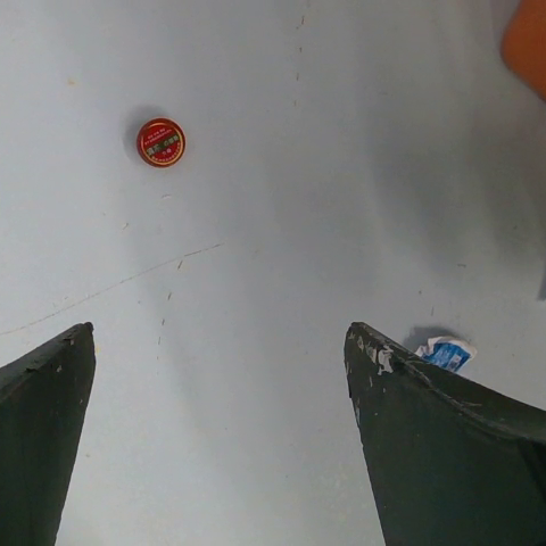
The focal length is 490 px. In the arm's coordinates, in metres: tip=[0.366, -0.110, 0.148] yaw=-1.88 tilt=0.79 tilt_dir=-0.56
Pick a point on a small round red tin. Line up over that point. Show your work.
Small round red tin: at (162, 141)
Where the gripper would land: (164, 280)
Gap right in the picture ≈ 0.000 m
Gap up in the picture ≈ 0.077 m
Picture right, in the arm's axes = (cos(yaw), sin(yaw)) = (cos(-1.88), sin(-1.88)) = (-0.304, -0.953)
Picture up, in the arm's axes = (-sin(yaw), cos(yaw)) = (0.953, -0.304)
Move = gap right · picture right + gap up · picture up = 0.000 · (-0.304, -0.953) + 0.077 · (0.953, -0.304) = (0.073, -0.023) m
New position = tip + move = (0.366, -0.110) + (0.073, -0.023) = (0.439, -0.133) m
Length of the move = √(0.073² + (-0.023)²) = 0.077 m
Lined up before moving (within 0.02 m)? 0.077 ≥ 0.02, so no
